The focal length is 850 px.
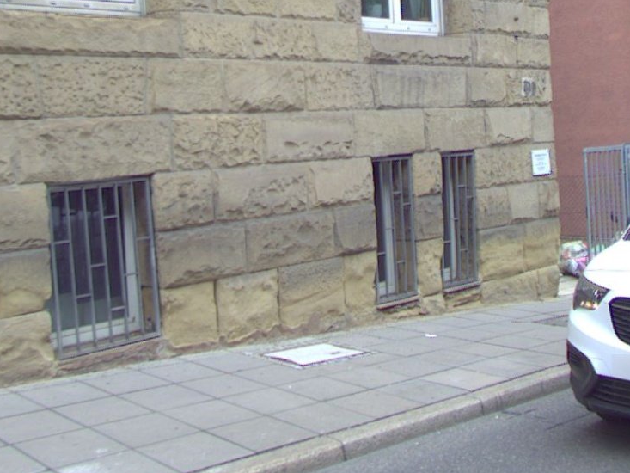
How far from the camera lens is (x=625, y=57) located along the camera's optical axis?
16179 mm

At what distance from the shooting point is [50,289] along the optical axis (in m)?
6.56

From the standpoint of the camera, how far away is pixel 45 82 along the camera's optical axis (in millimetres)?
6206

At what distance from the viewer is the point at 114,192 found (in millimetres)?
7163

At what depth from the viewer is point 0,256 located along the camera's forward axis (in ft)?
19.7

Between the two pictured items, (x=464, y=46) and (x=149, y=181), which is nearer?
(x=149, y=181)

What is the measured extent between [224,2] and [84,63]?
1531 millimetres

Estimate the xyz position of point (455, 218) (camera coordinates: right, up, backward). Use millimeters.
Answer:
(1661, 230, -10409)

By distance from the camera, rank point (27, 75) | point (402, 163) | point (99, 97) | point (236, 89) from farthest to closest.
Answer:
point (402, 163), point (236, 89), point (99, 97), point (27, 75)

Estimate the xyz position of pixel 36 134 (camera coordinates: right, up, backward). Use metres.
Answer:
(-2.06, 0.72, -6.12)

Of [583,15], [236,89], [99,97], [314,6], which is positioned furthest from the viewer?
[583,15]

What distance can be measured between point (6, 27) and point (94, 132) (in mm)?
1012

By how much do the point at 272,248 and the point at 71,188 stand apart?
1.93 meters

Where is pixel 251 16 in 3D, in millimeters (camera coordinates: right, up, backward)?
(-578, 1918, -7583)

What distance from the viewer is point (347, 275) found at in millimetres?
8634

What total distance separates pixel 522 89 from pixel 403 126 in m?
2.37

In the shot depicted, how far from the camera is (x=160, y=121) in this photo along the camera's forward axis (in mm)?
6913

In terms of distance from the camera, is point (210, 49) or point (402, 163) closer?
point (210, 49)

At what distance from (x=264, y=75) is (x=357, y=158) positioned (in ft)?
4.73

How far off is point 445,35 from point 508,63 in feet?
4.08

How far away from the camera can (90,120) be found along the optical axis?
6447 mm

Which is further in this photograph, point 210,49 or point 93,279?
point 210,49

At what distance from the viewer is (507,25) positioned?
10466 millimetres
